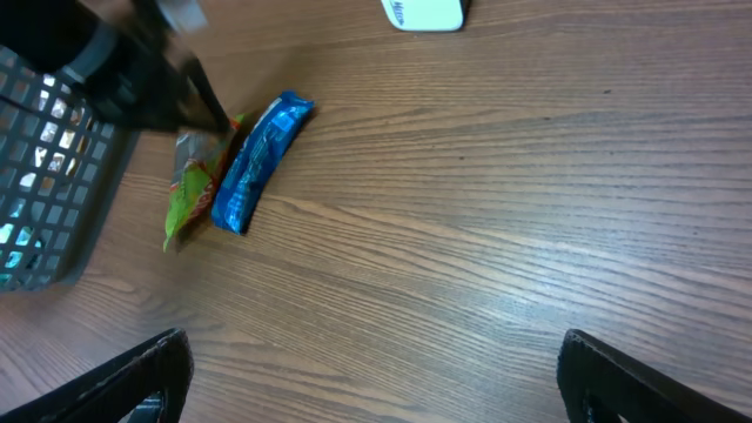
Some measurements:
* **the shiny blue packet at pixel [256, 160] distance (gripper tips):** 0.40m
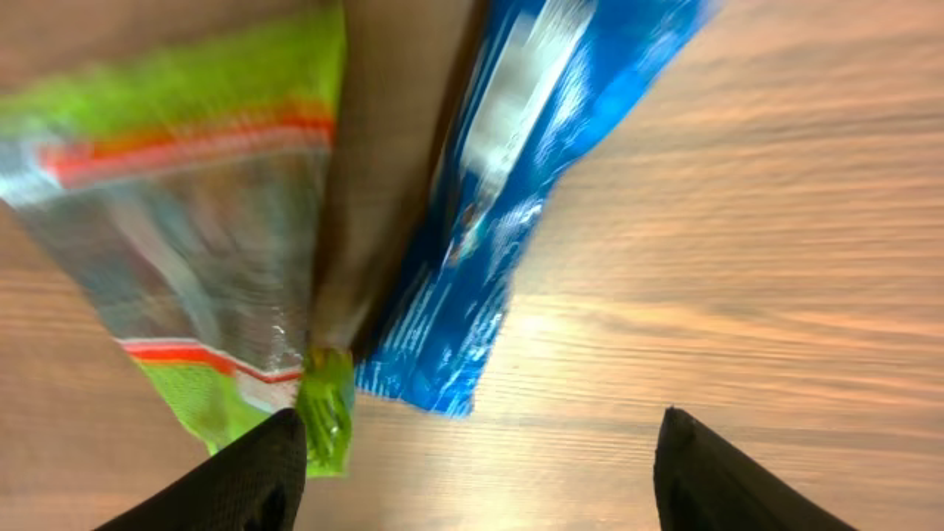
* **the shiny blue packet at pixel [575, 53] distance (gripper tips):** 0.09m
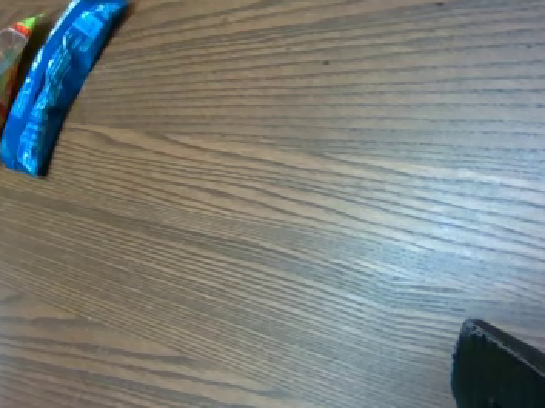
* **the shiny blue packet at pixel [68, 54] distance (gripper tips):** 0.40m
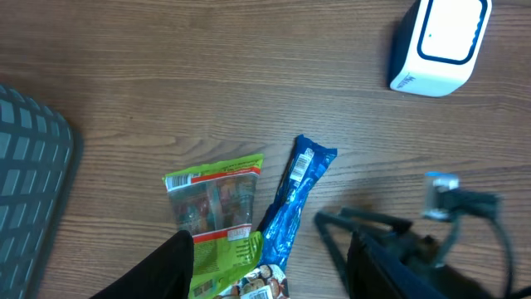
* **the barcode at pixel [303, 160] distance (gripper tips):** 0.27m
